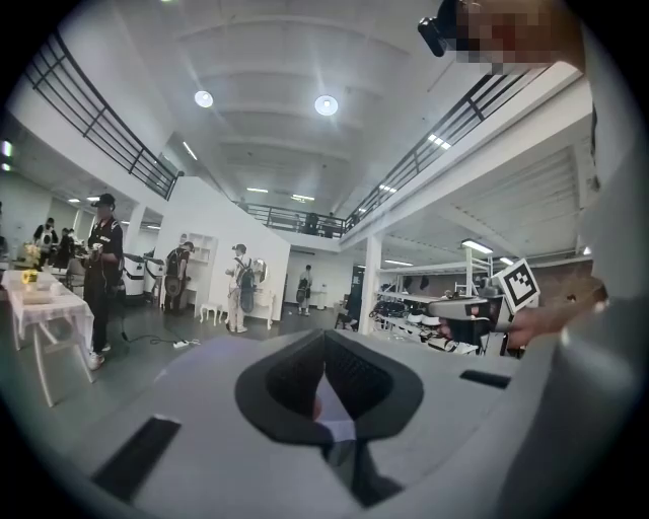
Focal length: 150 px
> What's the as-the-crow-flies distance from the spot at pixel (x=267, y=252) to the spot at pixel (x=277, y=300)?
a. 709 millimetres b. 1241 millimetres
b
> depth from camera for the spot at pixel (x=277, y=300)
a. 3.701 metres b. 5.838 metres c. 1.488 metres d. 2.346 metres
a
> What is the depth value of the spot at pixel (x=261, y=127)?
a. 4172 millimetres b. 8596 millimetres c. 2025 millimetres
a
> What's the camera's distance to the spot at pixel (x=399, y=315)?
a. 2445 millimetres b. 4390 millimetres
a
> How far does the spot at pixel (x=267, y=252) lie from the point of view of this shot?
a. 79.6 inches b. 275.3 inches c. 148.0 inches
c
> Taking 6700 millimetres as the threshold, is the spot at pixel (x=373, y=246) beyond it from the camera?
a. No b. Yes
a
